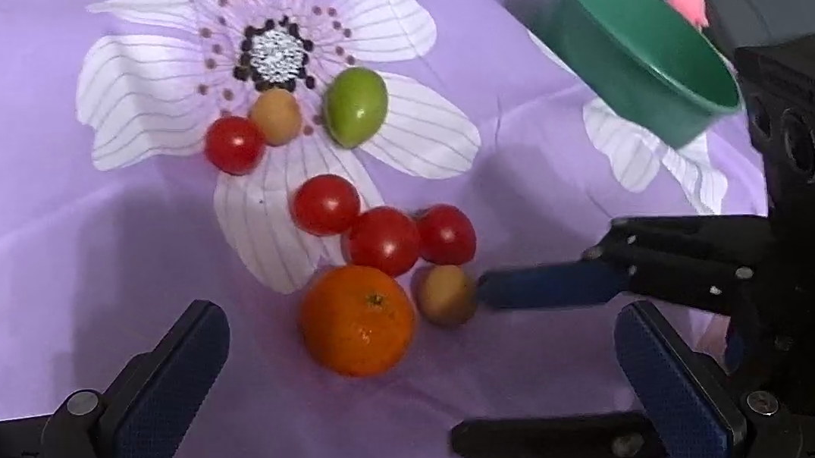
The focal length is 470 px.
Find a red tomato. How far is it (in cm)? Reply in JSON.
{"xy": [328, 200], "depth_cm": 19.4}
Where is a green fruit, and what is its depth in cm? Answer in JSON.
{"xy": [358, 98], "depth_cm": 23.0}
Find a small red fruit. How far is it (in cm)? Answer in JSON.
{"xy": [236, 145], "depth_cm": 19.3}
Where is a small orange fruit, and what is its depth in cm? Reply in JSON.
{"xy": [358, 317], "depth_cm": 15.1}
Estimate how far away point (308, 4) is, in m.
0.265
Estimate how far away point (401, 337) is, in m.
0.158
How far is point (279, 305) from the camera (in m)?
0.164
